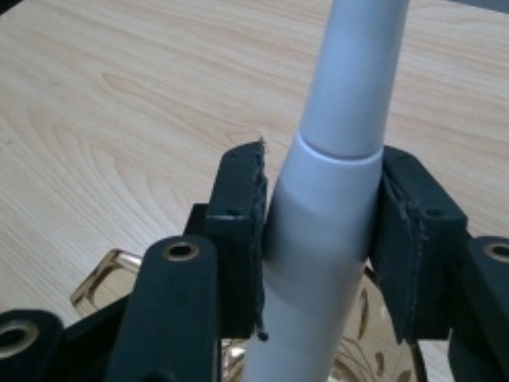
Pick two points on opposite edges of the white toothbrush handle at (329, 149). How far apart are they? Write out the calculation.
True size ~ 1.6 cm
Edges: (295, 143), (379, 160)
Size in pixels = sqrt((379 - 295)**2 + (160 - 143)**2) = 86 px
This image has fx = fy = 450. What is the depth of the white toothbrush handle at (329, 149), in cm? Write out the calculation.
Depth = focal length * true size / size in pixels = 450 * 1.6 / 86 = 8.4 cm
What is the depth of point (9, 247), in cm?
25.1
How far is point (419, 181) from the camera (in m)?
0.084
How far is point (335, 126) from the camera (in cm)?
7.9
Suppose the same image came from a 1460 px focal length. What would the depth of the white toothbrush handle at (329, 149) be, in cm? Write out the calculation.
Depth = focal length * true size / size in pixels = 1460 * 1.6 / 86 = 27.2 cm
